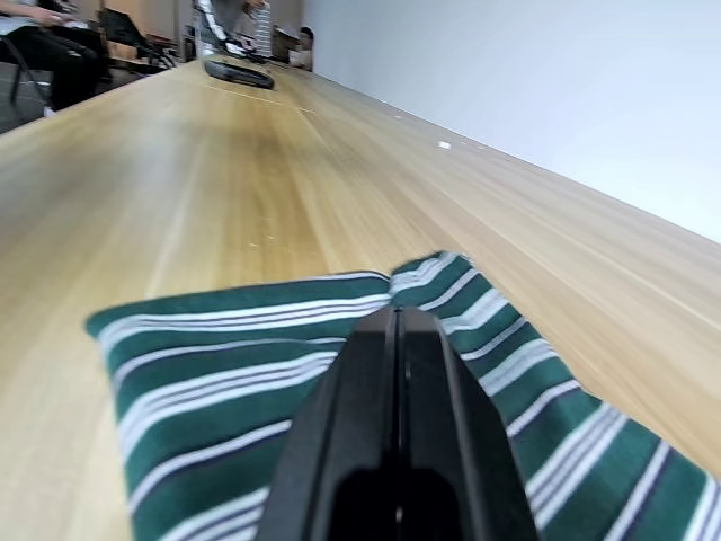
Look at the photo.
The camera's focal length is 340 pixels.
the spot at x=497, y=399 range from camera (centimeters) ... 14.1
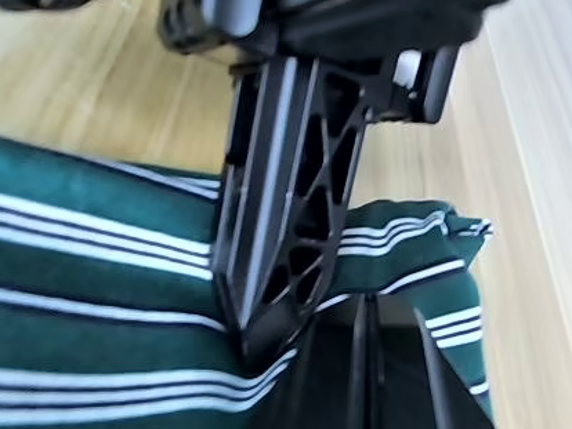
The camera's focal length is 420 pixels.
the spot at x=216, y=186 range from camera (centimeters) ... 14.3
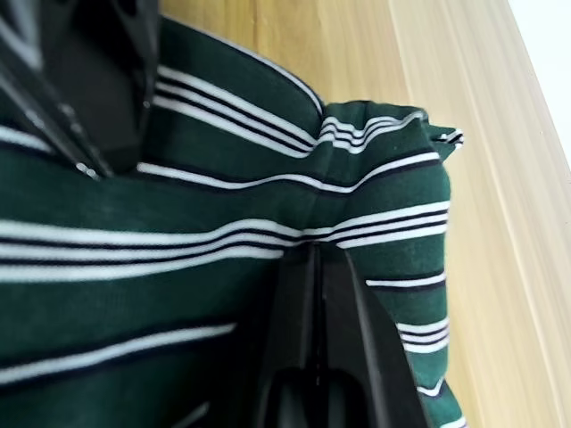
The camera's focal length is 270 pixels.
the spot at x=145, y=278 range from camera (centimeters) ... 6.7
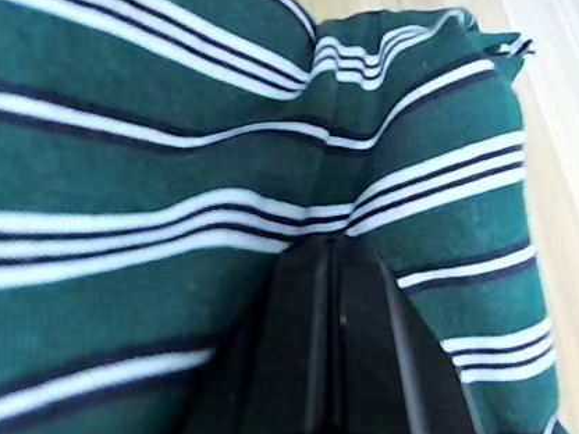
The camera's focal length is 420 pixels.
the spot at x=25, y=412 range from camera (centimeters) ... 6.4
